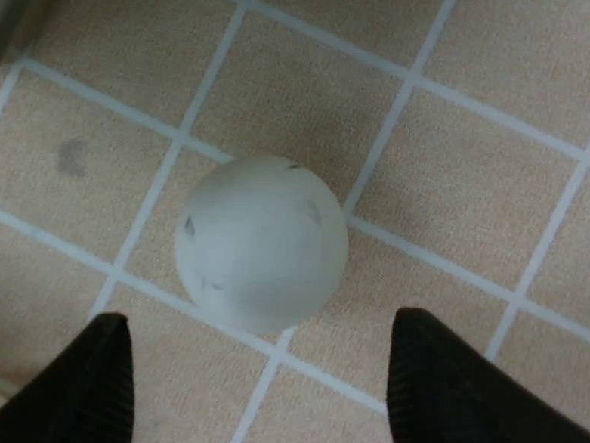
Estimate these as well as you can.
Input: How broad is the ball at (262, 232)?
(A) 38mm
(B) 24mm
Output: A
